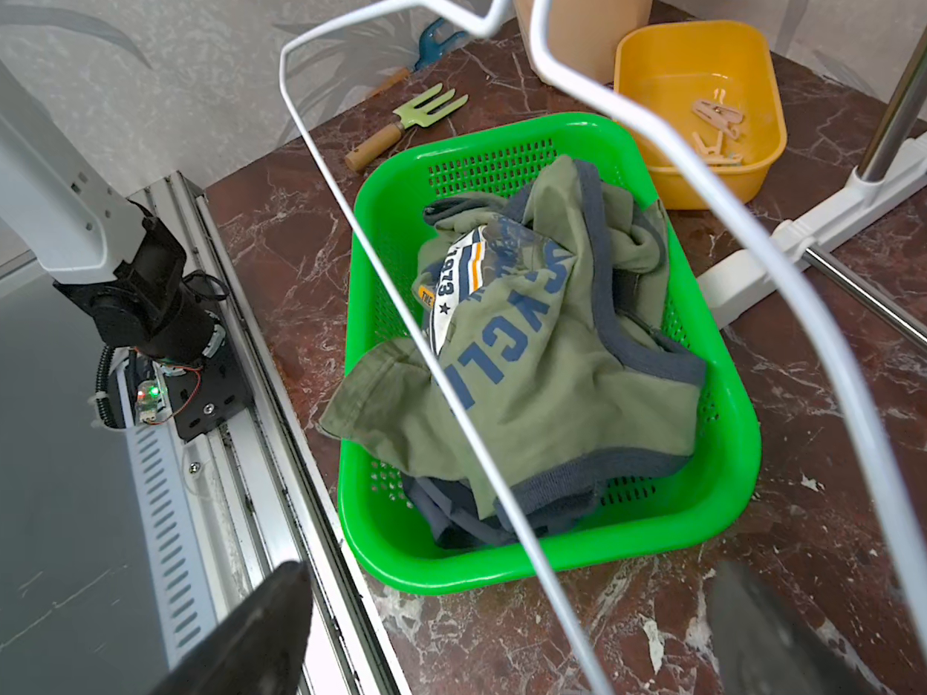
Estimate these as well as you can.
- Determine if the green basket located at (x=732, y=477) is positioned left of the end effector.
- No.
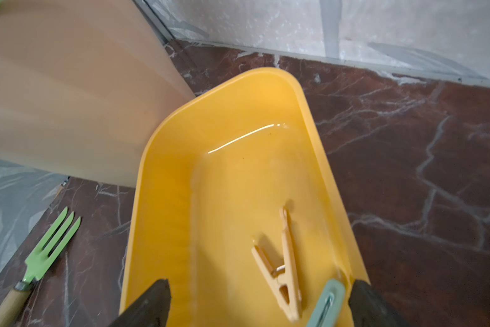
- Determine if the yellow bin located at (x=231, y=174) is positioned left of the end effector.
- Yes.
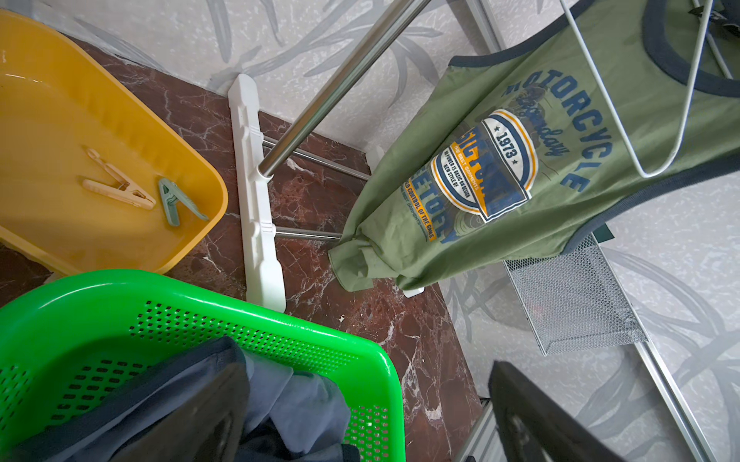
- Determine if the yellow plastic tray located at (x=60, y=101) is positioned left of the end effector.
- Yes.
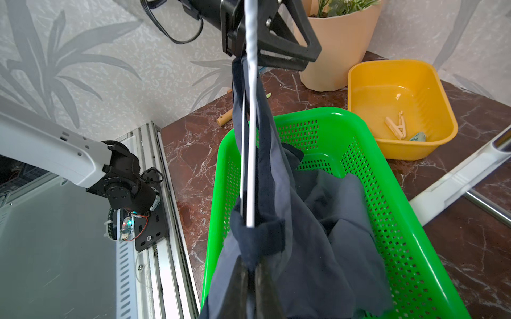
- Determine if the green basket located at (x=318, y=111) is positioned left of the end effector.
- No.
